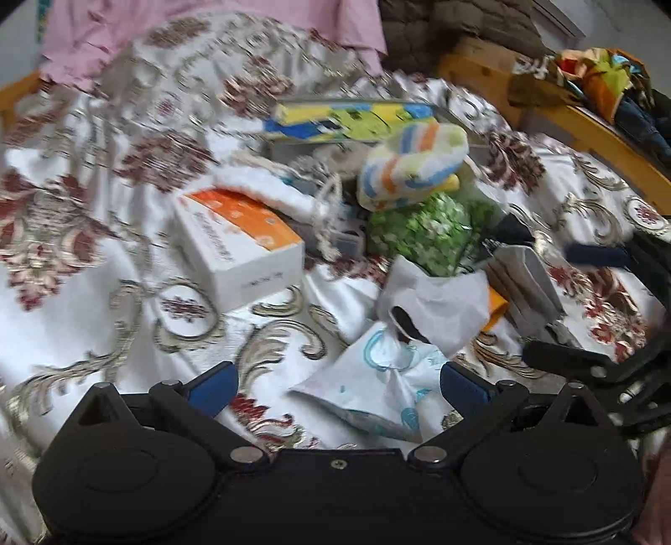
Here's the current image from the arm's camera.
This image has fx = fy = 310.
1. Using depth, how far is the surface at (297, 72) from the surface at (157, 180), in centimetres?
43.3 cm
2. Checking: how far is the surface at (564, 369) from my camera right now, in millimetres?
126 mm
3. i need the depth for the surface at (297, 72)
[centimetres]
55.8 cm
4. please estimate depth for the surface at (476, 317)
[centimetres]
22.6 cm
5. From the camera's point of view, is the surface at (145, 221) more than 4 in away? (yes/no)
yes
